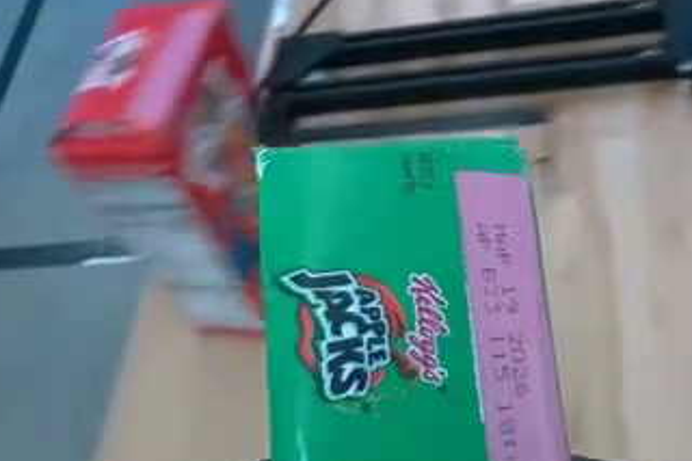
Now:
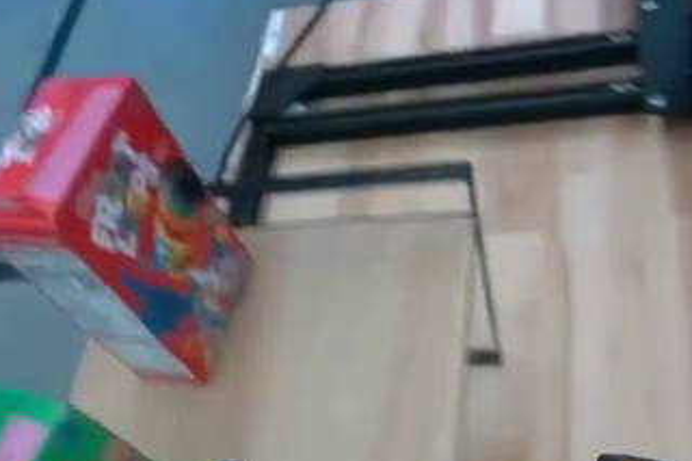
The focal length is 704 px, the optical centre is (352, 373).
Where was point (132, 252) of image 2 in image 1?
[218, 190]
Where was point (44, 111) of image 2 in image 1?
[131, 36]
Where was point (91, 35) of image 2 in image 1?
[58, 20]
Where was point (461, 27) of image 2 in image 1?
out of view
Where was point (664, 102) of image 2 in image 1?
out of view
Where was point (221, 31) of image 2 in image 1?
hidden
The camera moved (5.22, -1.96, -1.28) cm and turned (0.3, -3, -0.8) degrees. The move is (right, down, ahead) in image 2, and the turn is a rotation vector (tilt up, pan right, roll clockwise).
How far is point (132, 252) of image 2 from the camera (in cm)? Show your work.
Same point in image 1: (218, 190)
Lens distortion: small
Corrected for the turn = (218, 190) rotated by (-0.3, 3, 0.8) degrees = (259, 194)
Disparity in x = 259 − 132 = 127 px
Pixels from centre = 259 − 352 = -93 px
Depth = (focal length × move right − pixels from centre × move ahead) ÷ disparity = (704 × 5.22 − (-93) × (-1.28)) ÷ 127 = (3674.88 − 119.04) ÷ 127 = 3555.84 ÷ 127 = 28.0 cm
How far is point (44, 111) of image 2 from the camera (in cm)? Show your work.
Same point in image 1: (131, 36)
Lens distortion: small
Corrected for the turn = (131, 36) rotated by (-0.3, 3, 0.8) degrees = (176, 43)
Disparity in x = 176 − 44 = 132 px
Pixels from centre = 176 − 352 = -176 px
Depth = (focal length × move right − pixels from centre × move ahead) ÷ disparity = (704 × 5.22 − (-176) × (-1.28)) ÷ 132 = (3674.88 − 225.28) ÷ 132 = 3449.6 ÷ 132 = 26.1 cm
